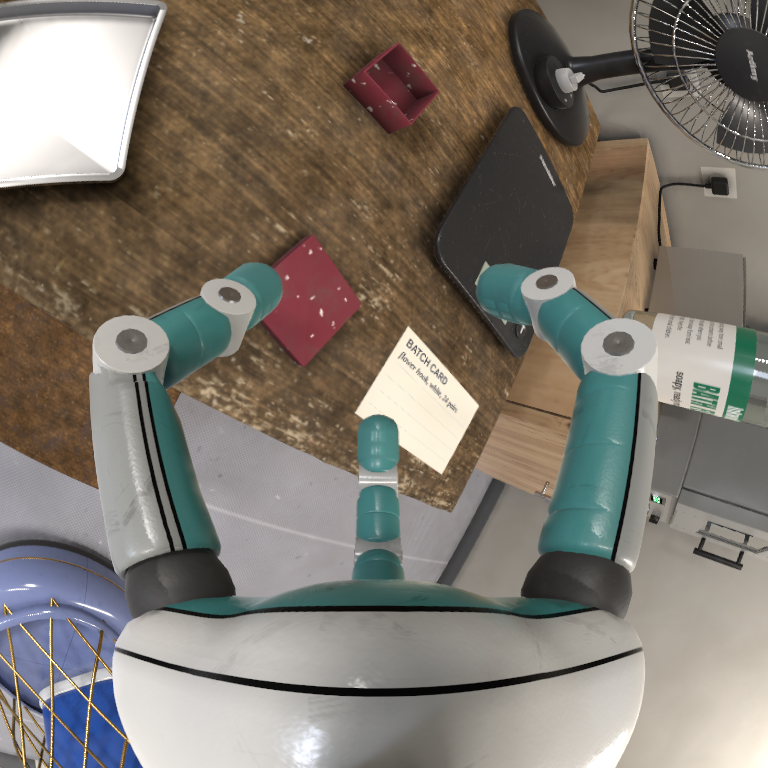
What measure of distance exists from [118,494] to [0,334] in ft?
1.544

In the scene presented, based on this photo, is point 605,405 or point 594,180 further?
point 594,180

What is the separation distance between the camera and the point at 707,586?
0.923 meters

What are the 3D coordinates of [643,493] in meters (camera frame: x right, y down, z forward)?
(0.043, 0.018, 0.050)

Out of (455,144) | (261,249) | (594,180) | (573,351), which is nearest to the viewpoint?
(573,351)

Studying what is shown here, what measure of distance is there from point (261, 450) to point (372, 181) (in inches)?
35.01

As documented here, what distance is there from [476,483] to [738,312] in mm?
1466

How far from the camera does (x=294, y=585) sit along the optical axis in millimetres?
1149

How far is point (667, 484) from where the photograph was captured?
27.42 inches

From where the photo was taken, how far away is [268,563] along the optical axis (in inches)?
42.00

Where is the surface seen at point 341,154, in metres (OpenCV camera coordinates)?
(-0.027, -0.148, 0.209)

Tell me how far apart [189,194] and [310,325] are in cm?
10.2

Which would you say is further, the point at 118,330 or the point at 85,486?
the point at 85,486

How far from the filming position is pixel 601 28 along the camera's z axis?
34.7 cm

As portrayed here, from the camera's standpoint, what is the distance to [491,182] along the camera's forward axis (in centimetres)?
27.8

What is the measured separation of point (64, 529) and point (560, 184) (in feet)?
3.951

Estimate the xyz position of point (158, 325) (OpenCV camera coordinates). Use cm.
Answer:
(-5.1, -1.3, 7.3)

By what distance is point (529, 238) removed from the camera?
329 millimetres

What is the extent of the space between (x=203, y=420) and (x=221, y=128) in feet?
2.722

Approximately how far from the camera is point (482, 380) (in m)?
0.349

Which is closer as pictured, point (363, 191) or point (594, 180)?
point (363, 191)

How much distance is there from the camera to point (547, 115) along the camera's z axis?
33.0 cm

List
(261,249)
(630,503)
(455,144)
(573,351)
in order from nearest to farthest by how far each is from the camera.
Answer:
(630,503) → (573,351) → (261,249) → (455,144)
